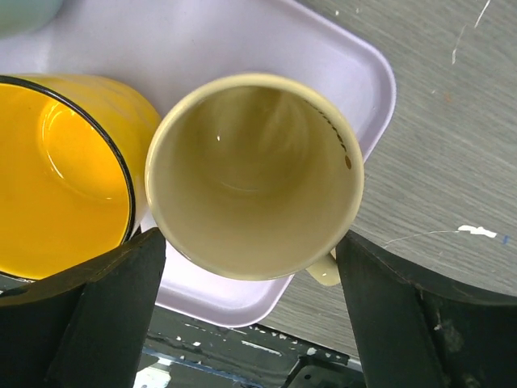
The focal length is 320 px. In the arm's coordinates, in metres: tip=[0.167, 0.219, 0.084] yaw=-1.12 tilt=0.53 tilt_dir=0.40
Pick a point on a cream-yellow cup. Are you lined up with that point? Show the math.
Cream-yellow cup: pixel (255, 173)
Where the gripper would land: (249, 233)
Error right in the image ~ 0.005 m
Error up in the image ~ 0.014 m
Image right, in the arm's axes = (cos(yaw), sin(yaw)) = (cos(-1.12), sin(-1.12)) = (0.436, -0.900)
Image up, in the arm's axes = (-sin(yaw), cos(yaw)) = (0.900, 0.436)
Move = error right * image right + error up * image up = 0.005 * (0.436, -0.900) + 0.014 * (0.900, 0.436) = (0.015, 0.002) m
Goal = tip + move = (0.167, 0.219) + (0.015, 0.002) = (0.182, 0.221) m
Length of the move = sqrt(0.015**2 + 0.002**2) = 0.015 m
Lined up (within 0.02 m)? 0.015 < 0.02, so yes
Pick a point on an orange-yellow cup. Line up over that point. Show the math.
Orange-yellow cup: pixel (76, 132)
Where the gripper would land: (249, 233)
Error right in the image ~ -0.102 m
Error up in the image ~ 0.040 m
Image right, in the arm's axes = (cos(yaw), sin(yaw)) = (cos(-1.12), sin(-1.12)) = (0.436, -0.900)
Image up, in the arm's axes = (-sin(yaw), cos(yaw)) = (0.900, 0.436)
Move = error right * image right + error up * image up = -0.102 * (0.436, -0.900) + 0.040 * (0.900, 0.436) = (-0.008, 0.109) m
Goal = tip + move = (0.167, 0.219) + (-0.008, 0.109) = (0.159, 0.328) m
Length of the move = sqrt((-0.008)**2 + 0.109**2) = 0.109 m
Lined up before moving (within 0.02 m)? 0.109 >= 0.02, so no
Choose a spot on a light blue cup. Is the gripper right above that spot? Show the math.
Light blue cup: pixel (20, 15)
Where the gripper would land: (249, 233)
Error right in the image ~ -0.104 m
Error up in the image ~ 0.097 m
Image right, in the arm's axes = (cos(yaw), sin(yaw)) = (cos(-1.12), sin(-1.12)) = (0.436, -0.900)
Image up, in the arm's axes = (-sin(yaw), cos(yaw)) = (0.900, 0.436)
Move = error right * image right + error up * image up = -0.104 * (0.436, -0.900) + 0.097 * (0.900, 0.436) = (0.042, 0.136) m
Goal = tip + move = (0.167, 0.219) + (0.042, 0.136) = (0.209, 0.355) m
Length of the move = sqrt(0.042**2 + 0.136**2) = 0.142 m
Lined up (within 0.02 m)? 0.142 >= 0.02, so no
